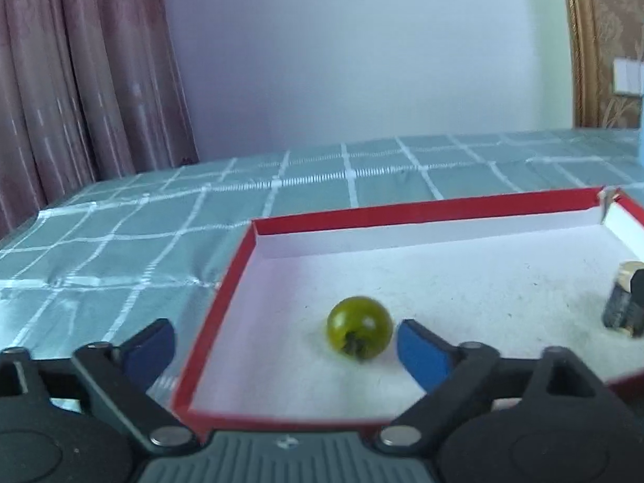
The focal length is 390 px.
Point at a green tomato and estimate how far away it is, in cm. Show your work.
Location: (360, 326)
Edge pixels: (346, 355), (373, 300)
Size in pixels = √((373 − 346)² + (355 − 300)²) = 61 px
Physical size ≈ 3.1 cm
Distance from the camera = focal length × physical size ÷ size in pixels = 390 × 3.1 ÷ 61 = 19.8 cm
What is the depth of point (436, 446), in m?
0.060
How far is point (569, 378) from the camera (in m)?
0.074
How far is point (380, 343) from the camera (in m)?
0.188
